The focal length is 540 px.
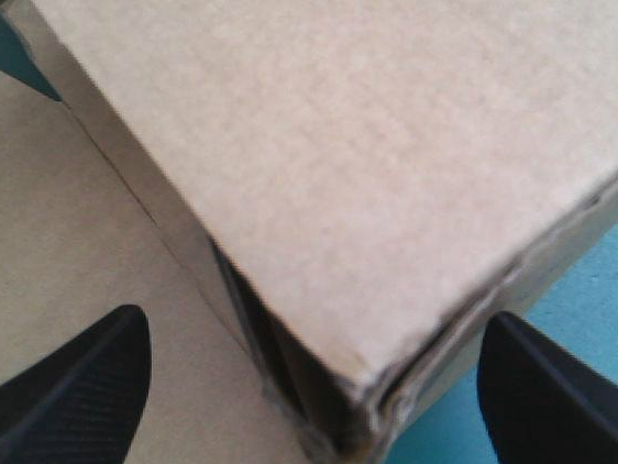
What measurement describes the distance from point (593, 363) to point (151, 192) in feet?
0.774

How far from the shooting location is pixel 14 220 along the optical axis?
0.315 metres

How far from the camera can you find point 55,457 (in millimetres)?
83

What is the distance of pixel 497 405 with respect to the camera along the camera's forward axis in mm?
113

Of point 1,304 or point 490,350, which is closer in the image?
point 490,350

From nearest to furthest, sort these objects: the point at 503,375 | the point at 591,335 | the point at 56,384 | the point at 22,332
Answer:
1. the point at 56,384
2. the point at 503,375
3. the point at 591,335
4. the point at 22,332

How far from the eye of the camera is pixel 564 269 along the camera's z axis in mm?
252

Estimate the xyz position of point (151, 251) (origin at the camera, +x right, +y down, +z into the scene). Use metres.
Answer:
(-0.085, 0.010, 0.294)

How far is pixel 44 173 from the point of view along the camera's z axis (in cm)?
32.1

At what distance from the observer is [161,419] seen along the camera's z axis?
0.872 feet

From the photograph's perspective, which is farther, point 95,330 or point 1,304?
point 1,304

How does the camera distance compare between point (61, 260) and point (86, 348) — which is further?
point (61, 260)

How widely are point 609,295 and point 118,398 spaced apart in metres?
0.225

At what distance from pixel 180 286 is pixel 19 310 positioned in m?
0.090

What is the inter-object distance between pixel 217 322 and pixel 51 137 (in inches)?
6.27

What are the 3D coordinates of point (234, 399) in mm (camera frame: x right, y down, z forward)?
(-35, 79, 263)

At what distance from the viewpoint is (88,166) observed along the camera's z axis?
0.318 metres

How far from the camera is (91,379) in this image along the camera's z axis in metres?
0.094

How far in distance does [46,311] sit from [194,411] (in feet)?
0.326

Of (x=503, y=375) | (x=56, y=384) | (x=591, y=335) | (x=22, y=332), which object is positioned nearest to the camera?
(x=56, y=384)

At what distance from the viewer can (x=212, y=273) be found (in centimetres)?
28.4

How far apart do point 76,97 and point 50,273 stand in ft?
0.365

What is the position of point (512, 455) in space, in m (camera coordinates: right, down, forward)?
(0.039, 0.042, 0.107)
